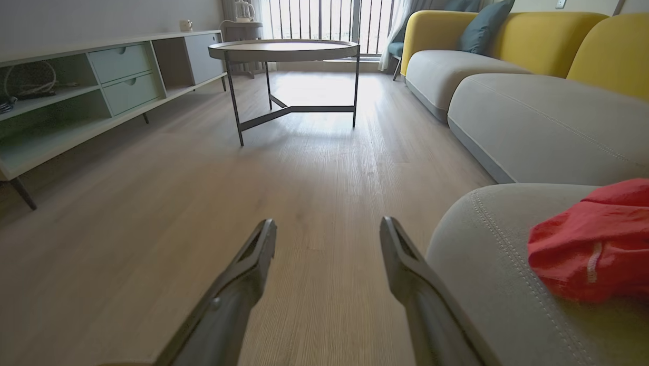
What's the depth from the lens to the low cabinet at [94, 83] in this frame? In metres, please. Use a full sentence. The low cabinet at [94, 83] is at a depth of 1.174 metres.
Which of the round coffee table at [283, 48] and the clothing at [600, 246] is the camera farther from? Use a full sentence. In terms of distance to the camera, between the round coffee table at [283, 48] and the clothing at [600, 246] the larger belongs to the round coffee table.
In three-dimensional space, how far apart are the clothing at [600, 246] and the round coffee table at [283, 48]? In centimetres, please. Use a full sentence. The distance from the clothing at [600, 246] to the round coffee table at [283, 48] is 131.7 centimetres.
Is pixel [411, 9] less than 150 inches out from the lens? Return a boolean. True
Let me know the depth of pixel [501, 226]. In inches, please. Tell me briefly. The range from the camera to pixel [501, 226] is 13.8 inches.
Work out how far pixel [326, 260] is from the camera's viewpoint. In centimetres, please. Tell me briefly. From the lens, pixel [326, 260] is about 72.6 centimetres away.
